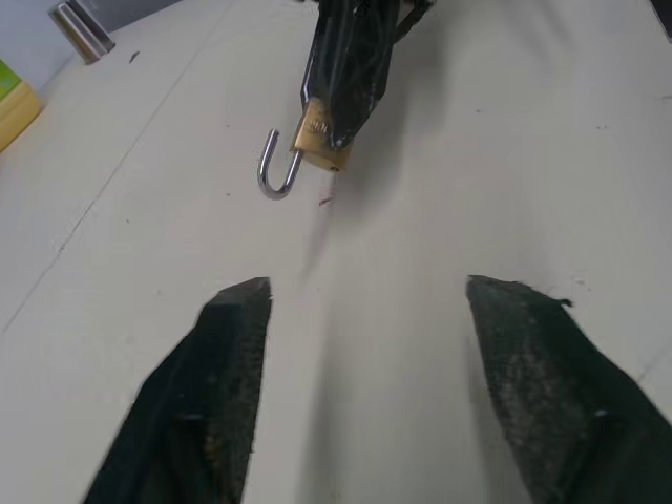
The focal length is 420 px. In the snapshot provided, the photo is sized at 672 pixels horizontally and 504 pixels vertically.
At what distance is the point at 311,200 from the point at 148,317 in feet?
0.342

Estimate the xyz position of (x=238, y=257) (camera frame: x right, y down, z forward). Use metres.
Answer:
(-0.050, 0.002, 0.213)

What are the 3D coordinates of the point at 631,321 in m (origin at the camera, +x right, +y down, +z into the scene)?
(0.089, 0.021, 0.124)

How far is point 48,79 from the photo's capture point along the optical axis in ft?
2.088

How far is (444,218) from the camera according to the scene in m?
0.175

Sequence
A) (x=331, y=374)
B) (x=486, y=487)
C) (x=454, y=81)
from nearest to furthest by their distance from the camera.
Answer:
(x=486, y=487), (x=331, y=374), (x=454, y=81)

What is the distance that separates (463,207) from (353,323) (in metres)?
0.068

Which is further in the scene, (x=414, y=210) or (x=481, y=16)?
(x=481, y=16)

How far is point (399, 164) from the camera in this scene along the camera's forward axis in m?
0.206

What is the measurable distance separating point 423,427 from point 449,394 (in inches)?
0.53

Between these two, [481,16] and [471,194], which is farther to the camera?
[481,16]

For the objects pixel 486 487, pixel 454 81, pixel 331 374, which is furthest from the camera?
pixel 454 81

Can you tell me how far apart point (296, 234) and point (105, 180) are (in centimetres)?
22.4

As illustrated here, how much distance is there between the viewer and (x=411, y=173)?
199mm

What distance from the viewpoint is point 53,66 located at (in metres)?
0.640

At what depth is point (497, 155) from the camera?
7.20 inches

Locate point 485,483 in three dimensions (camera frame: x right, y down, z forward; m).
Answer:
(0.042, 0.064, 0.114)

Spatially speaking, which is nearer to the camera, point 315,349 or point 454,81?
point 315,349

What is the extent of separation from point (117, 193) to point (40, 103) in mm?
406

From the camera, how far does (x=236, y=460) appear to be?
7.1cm

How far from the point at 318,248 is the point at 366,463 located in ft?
0.315

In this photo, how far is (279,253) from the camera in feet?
0.666

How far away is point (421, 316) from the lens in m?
0.153
